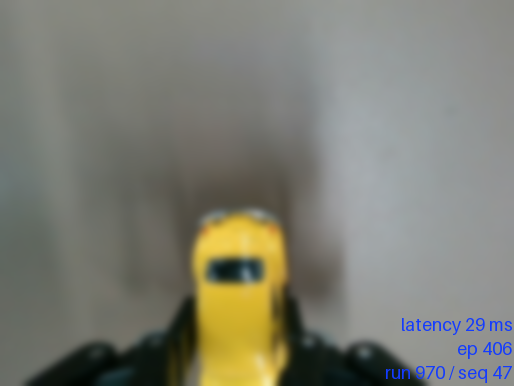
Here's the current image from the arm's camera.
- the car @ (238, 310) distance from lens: 13.0 cm.
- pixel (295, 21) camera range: 14.0 cm.
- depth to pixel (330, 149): 14.7 cm.
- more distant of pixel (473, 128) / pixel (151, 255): Pixel (151, 255).
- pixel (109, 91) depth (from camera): 15.2 cm.
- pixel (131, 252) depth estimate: 16.3 cm.
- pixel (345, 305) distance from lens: 15.7 cm.
